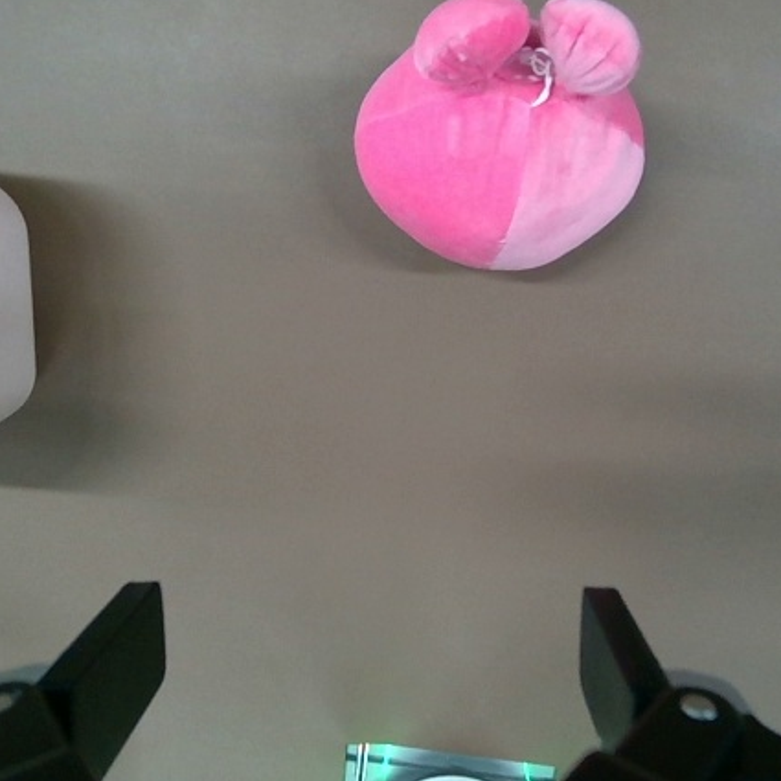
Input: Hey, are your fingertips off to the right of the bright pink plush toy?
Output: No.
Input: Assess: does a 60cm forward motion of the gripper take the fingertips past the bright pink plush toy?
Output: Yes.
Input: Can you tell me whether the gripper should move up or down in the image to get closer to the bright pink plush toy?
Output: up
